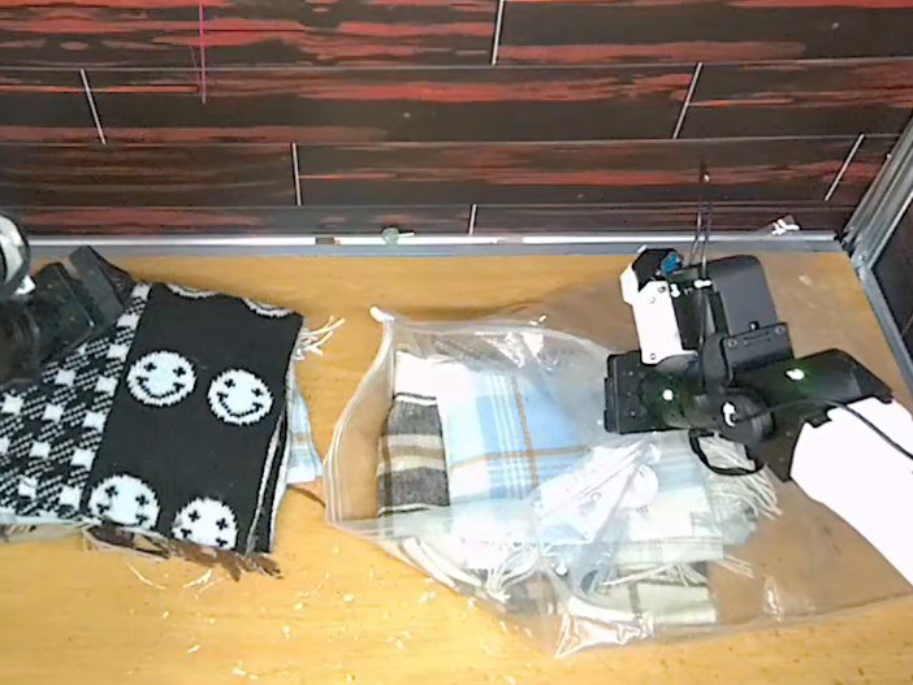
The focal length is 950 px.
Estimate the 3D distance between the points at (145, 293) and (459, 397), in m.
0.353
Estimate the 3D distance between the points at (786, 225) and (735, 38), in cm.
29.3
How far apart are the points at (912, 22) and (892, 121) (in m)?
0.138
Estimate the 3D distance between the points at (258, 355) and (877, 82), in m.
0.755
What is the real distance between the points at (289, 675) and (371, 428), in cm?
27.0
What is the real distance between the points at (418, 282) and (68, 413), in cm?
46.7
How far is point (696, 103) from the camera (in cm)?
108.9
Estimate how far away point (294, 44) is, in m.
1.009
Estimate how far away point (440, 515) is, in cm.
92.2
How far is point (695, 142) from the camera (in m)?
1.118
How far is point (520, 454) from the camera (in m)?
0.975
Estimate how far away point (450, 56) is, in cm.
102.4
